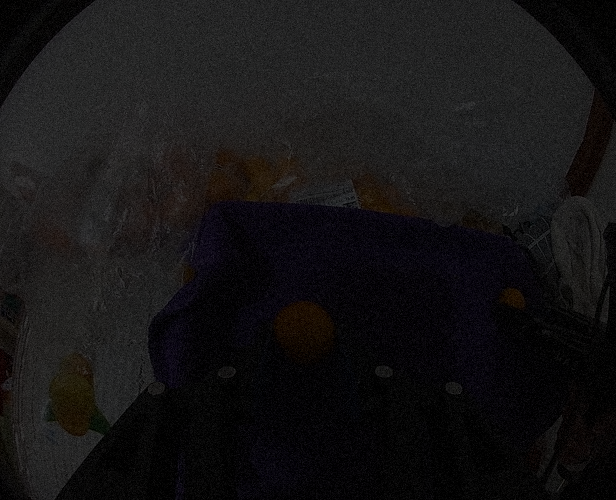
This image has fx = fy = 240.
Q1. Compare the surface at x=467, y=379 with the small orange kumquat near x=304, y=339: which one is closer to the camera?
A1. The closer one is the small orange kumquat near x=304, y=339.

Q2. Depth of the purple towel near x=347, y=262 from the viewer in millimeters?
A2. Roughly 183mm from the viewpoint.

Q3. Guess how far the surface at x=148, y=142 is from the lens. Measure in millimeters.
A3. I'd estimate 135mm.

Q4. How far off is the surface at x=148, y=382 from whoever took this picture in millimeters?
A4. Roughly 112mm.

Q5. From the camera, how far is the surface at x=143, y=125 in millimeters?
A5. Estimated at 128mm.

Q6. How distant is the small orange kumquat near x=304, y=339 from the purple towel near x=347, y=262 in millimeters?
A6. Looks like 93mm.

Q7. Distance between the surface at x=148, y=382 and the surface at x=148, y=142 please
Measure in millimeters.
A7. It's about 172mm.

